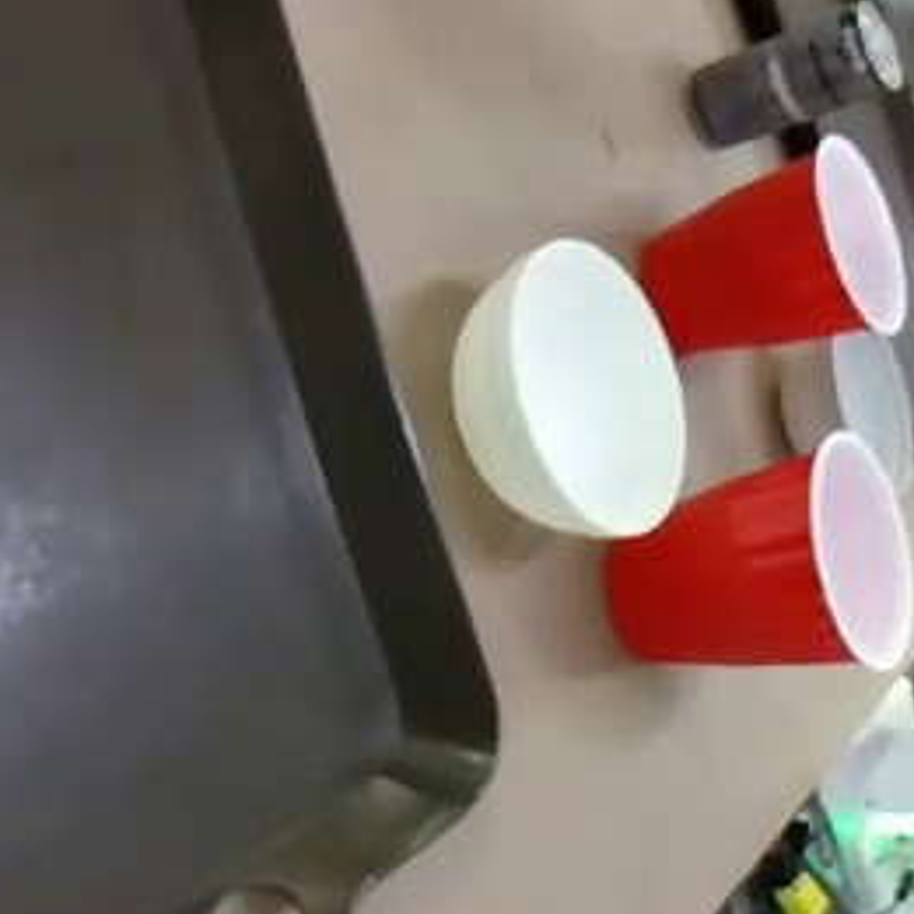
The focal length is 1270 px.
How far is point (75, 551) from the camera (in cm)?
30.9
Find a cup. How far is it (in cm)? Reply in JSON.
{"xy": [786, 565], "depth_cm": 47.7}
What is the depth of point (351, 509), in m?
0.399
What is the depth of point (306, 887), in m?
0.340
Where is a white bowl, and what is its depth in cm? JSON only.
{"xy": [565, 379], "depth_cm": 46.5}
